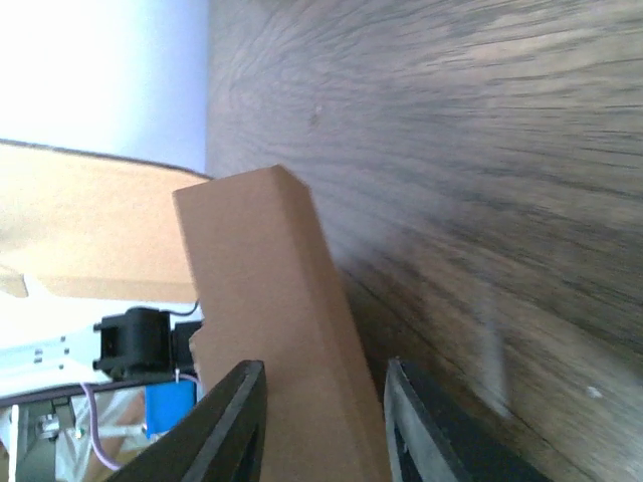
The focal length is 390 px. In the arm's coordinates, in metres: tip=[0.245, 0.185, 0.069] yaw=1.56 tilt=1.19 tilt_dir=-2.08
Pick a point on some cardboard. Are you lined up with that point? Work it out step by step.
Cardboard: pixel (268, 286)
Where the gripper would land if it went straight down: (508, 355)
Gap right in the picture ≈ -0.022 m
Gap up in the picture ≈ 0.022 m
Picture right, in the arm's axes = (cos(yaw), sin(yaw)) = (cos(1.56), sin(1.56)) = (0.011, 1.000)
Picture up, in the arm's axes = (-sin(yaw), cos(yaw)) = (-1.000, 0.011)
Move = gap right × picture right + gap up × picture up = -0.022 × (0.011, 1.000) + 0.022 × (-1.000, 0.011) = (-0.022, -0.022) m
Goal = tip + move = (0.245, 0.185) + (-0.022, -0.022) = (0.223, 0.163) m
Distance to move = √((-0.022)² + (-0.022)²) = 0.031 m
Lined up (within 0.02 m)? 0.031 ≥ 0.02, so no
